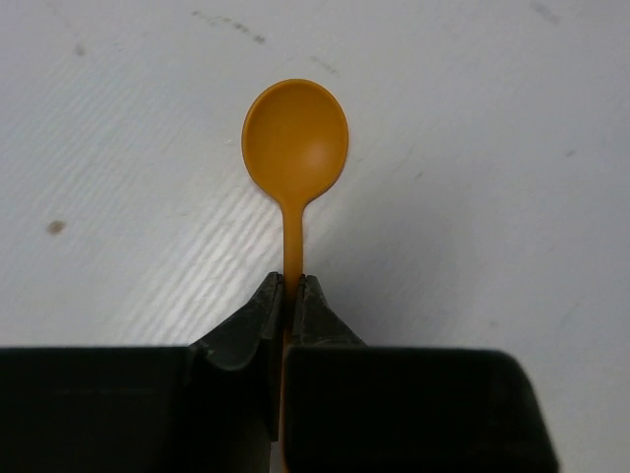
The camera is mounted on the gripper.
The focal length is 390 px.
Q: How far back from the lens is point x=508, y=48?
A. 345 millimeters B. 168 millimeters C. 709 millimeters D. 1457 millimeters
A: B.
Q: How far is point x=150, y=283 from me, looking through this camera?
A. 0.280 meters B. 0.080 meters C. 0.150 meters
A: C.
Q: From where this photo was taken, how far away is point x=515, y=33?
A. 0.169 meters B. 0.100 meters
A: A.
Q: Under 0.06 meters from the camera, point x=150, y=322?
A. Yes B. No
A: B.
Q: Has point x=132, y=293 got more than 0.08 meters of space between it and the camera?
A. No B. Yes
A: B.
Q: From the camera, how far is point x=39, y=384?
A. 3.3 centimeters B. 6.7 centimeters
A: A.
